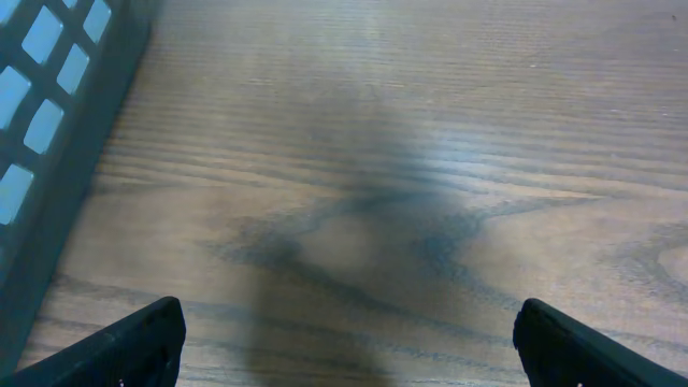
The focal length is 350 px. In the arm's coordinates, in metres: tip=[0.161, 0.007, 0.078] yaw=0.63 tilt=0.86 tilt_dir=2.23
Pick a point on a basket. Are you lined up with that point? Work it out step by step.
Basket: at (54, 140)
Spot straight below the gripper: (348, 328)
Offset right in the picture ≈ -0.153 m
Offset up in the picture ≈ 0.088 m
Picture right, in the arm's axes = (cos(yaw), sin(yaw)) = (cos(0.63), sin(0.63)) = (0.808, 0.589)
Picture up, in the arm's axes = (-sin(yaw), cos(yaw)) = (-0.589, 0.808)
Move = offset right × picture right + offset up × picture up = -0.153 × (0.808, 0.589) + 0.088 × (-0.589, 0.808) = (-0.175, -0.019) m
New position = tip + move = (0.161, 0.007) + (-0.175, -0.019) = (-0.014, -0.012) m
Length of the move = √((-0.175)² + (-0.019)²) = 0.176 m
Lined up (within 0.02 m)? 0.176 ≥ 0.02, so no
